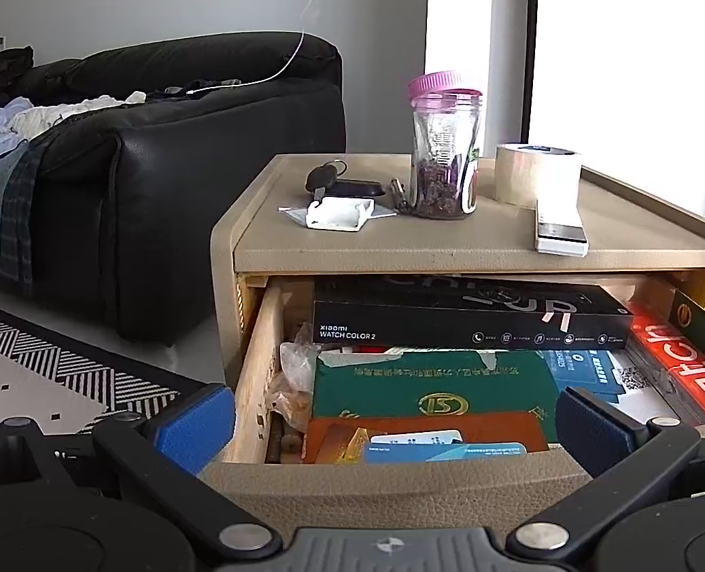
Q: Between the spot at <60, 25> and the spot at <582, 262>, what's the distance? Report lengths in mm. No need to be exact.
A: 2858mm
Q: Give me the depth of the spot at <112, 11>. Report lengths in mm. No need to be exact.
A: 1992mm
Q: which of the spot at <111, 245> and the spot at <60, 25> does the camera see from farther away
A: the spot at <60, 25>
Q: I'm trying to figure out if the spot at <417, 401> or the spot at <250, 124> is closer to the camera. Which?
A: the spot at <417, 401>
Q: I want to know how far the spot at <225, 329> is from the camera. Report lengths in mm. No need to be exact.
A: 361mm
